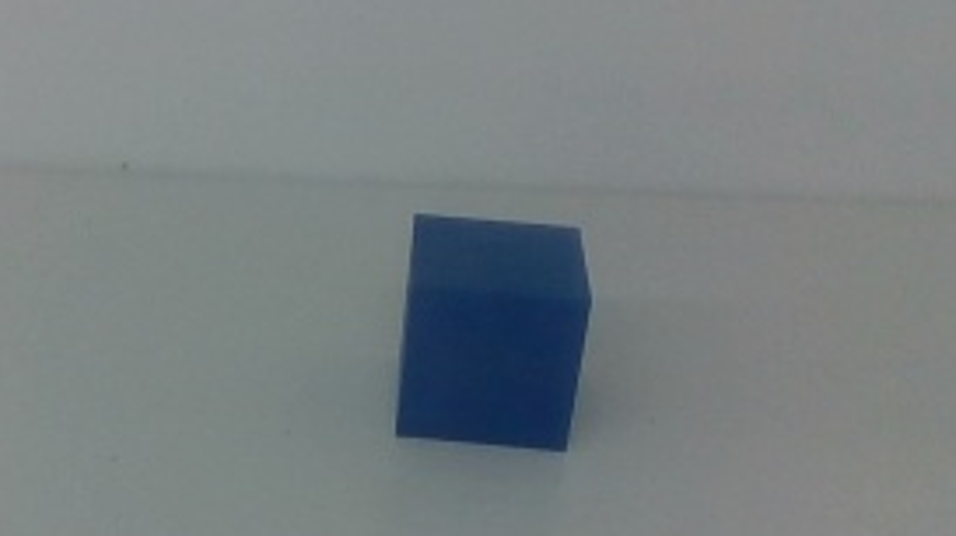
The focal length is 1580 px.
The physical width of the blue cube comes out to 2 inches.
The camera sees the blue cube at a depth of 18 inches.
